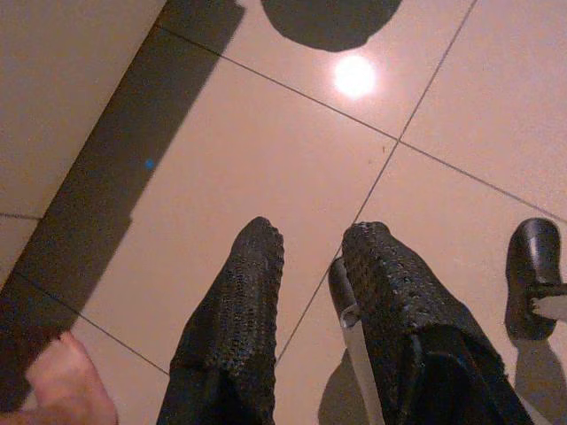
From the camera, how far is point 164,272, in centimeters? 68.6 centimeters.
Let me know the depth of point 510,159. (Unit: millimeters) 615 millimeters.
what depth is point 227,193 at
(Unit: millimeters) 682 millimeters.
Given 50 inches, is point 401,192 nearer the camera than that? Yes.
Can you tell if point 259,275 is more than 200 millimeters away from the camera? No.
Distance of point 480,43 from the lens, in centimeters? 63.5 centimeters.
